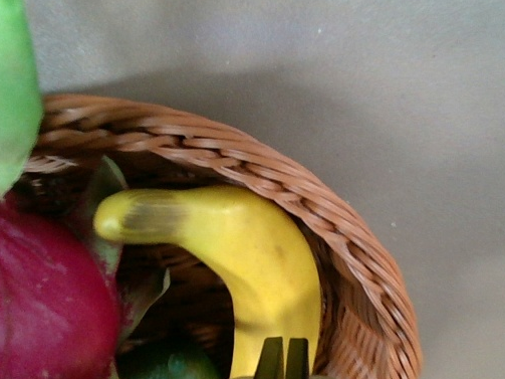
Can you tell which is nearer the fingertips, the yellow banana at 253,256 or the magenta dragon fruit at 38,317?
the yellow banana
you're the gripper. is the woven basket at 360,266 less than 8 centimetres from your fingertips? Return a boolean.
true
